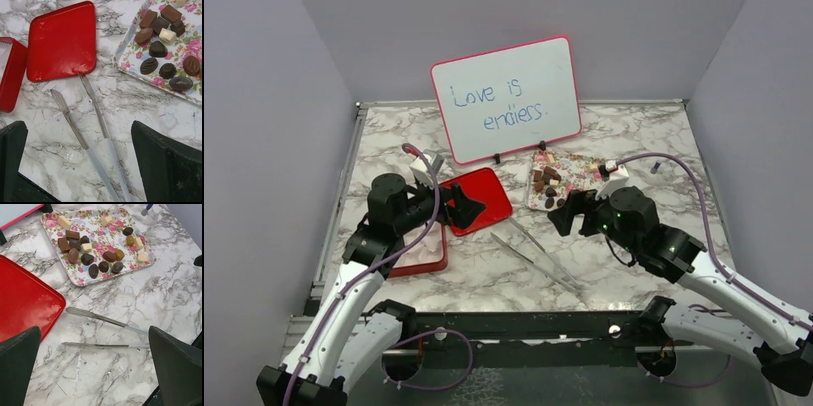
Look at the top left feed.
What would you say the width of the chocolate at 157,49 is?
30 mm
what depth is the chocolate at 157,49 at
335 mm
